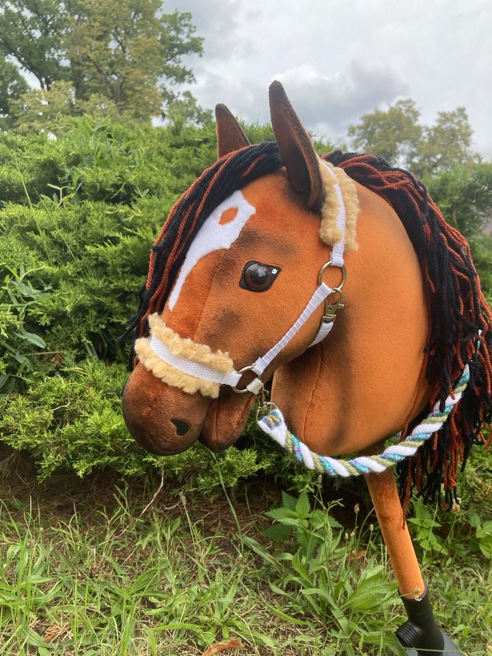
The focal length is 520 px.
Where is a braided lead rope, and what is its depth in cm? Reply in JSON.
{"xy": [363, 462], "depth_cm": 52.5}
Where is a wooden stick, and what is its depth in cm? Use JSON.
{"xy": [395, 533], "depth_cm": 62.4}
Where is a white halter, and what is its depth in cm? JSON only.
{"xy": [288, 336], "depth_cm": 46.4}
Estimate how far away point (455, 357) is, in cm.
52.8
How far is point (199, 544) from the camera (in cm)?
84.8
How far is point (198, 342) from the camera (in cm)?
44.5
